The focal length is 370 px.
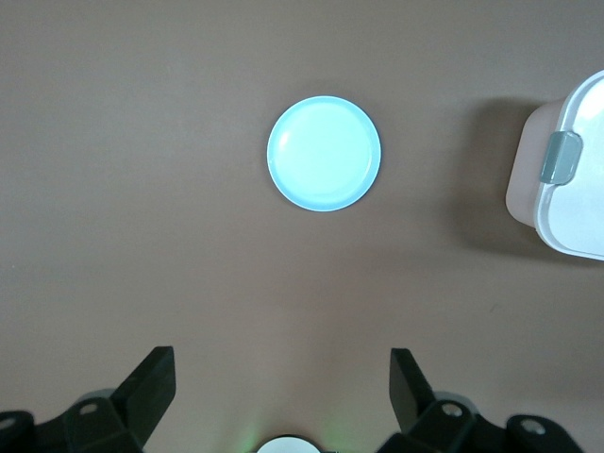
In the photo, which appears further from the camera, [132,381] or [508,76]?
[508,76]

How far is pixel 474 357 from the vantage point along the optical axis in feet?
2.235

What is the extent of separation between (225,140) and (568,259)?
2.081ft

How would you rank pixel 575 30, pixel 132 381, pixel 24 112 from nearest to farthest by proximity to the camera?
pixel 132 381 → pixel 575 30 → pixel 24 112

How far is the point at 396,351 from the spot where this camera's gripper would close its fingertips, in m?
0.052

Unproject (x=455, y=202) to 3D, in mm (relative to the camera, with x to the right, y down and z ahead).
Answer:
(258, -48, 627)

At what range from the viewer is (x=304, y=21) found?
57.8cm

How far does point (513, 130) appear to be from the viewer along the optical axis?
1.972 feet

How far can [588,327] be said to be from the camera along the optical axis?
2.177ft

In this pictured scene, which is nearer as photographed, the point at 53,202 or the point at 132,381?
the point at 132,381

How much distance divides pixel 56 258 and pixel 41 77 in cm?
31.2

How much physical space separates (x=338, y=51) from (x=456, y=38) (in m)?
0.188

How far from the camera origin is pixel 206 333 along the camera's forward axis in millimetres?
686

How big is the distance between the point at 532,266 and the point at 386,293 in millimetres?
263

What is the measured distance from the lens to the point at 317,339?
682 mm

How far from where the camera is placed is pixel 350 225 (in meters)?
0.639

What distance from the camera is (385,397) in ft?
2.303

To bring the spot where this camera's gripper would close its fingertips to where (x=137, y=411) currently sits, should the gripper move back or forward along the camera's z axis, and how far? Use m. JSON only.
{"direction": "back", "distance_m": 0.046}

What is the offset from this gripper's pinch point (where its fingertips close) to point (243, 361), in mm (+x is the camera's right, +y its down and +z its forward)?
(-106, 188, 531)

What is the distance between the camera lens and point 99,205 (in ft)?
2.113

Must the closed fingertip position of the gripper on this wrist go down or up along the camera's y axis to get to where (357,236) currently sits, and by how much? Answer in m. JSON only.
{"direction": "up", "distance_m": 0.052}

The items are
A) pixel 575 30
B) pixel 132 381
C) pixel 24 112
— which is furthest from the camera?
pixel 24 112

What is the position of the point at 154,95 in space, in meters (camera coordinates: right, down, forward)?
(-0.251, -0.225, 0.606)

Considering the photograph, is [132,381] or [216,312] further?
[216,312]

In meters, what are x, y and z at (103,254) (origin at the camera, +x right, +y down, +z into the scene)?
(-0.367, 0.043, 0.661)

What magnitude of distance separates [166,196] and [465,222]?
52.3 centimetres
